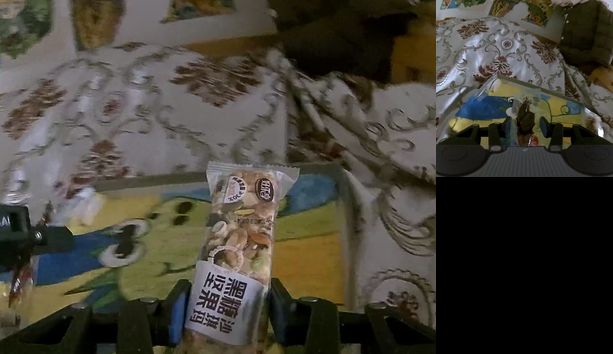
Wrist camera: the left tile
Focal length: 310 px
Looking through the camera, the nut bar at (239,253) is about 13.0 centimeters away.
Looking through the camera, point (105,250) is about 34.9 centimeters away.
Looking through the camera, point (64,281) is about 31.4 centimeters away.
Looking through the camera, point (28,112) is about 56.3 centimeters away.
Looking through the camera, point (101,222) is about 40.7 centimeters away.
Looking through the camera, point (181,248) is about 32.3 centimeters away.
